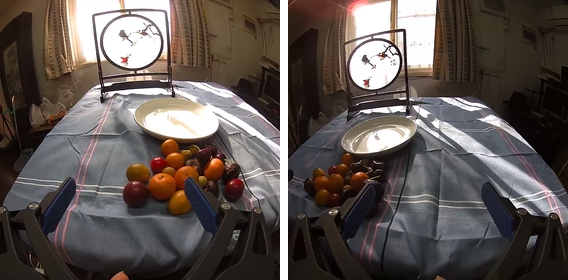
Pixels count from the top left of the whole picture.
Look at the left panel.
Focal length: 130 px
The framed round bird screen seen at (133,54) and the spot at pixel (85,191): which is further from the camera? The framed round bird screen seen at (133,54) sits farther back.
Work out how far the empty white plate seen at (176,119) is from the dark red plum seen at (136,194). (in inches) 11.3 in or so.
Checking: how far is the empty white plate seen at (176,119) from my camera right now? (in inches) About 15.8 in.
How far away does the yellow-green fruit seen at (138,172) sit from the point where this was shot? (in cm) 21.9 cm.
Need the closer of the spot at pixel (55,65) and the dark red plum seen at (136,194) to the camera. That's the dark red plum seen at (136,194).
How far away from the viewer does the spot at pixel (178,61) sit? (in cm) 104.2 cm or so.
